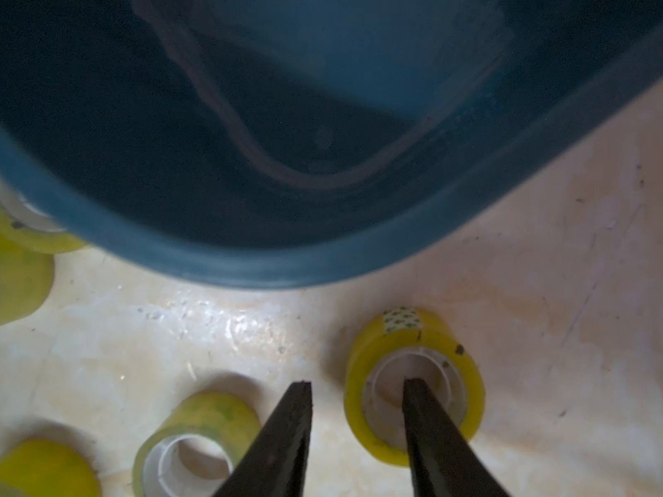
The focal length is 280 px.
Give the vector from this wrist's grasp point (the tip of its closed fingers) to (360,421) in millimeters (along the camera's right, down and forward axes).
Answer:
(3, 6, 2)

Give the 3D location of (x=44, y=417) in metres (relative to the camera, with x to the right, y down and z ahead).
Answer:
(-0.120, 0.066, 0.126)

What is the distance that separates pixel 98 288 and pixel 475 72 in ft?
0.531

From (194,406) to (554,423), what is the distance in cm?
14.6

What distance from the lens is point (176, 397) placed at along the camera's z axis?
0.121m

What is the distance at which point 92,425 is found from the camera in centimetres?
12.5

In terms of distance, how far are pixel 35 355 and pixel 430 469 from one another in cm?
15.5

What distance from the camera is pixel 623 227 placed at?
0.099 m

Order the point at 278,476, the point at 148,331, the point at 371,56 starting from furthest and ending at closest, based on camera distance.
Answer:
the point at 148,331 > the point at 371,56 > the point at 278,476

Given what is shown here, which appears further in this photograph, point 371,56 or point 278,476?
point 371,56

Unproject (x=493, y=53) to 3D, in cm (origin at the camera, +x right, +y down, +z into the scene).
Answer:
(5.7, -6.4, 9.3)

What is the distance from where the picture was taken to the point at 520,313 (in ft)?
0.348

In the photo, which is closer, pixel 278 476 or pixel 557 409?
pixel 278 476

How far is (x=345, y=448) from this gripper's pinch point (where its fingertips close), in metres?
0.037

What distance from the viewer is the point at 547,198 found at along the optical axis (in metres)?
0.100

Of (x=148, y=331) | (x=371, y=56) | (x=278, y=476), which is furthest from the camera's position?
(x=148, y=331)

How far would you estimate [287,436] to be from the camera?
0.071 metres

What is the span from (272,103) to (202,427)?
11.0 cm

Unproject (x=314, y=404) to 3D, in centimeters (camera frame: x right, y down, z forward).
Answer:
(-0.7, 6.0, 11.7)

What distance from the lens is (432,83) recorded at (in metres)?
0.097

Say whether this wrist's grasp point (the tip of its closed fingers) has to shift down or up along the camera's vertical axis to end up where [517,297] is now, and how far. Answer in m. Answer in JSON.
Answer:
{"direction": "up", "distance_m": 0.032}

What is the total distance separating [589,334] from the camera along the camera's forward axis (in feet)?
0.345

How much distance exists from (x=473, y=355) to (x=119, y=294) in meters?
0.144

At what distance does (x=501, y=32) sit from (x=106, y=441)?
0.215 meters

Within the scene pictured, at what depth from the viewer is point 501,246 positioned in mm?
104

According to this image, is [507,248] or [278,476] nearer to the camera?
[278,476]

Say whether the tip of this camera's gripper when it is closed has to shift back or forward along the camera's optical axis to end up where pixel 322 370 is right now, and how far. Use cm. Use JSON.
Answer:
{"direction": "forward", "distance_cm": 2.0}
